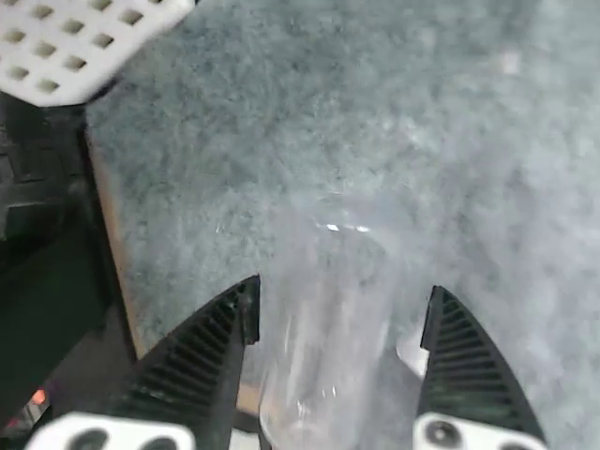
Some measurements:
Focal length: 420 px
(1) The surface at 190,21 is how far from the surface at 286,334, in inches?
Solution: That's roughly 4.9 inches.
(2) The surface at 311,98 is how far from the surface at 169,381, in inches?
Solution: That's roughly 4.2 inches.
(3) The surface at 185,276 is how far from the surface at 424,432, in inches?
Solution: That's roughly 4.7 inches.
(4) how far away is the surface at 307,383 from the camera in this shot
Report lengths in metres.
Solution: The surface at 307,383 sits about 0.185 metres away.
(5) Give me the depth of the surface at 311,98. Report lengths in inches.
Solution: About 6.1 inches from the camera.
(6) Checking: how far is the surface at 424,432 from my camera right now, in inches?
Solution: 3.1 inches from the camera.
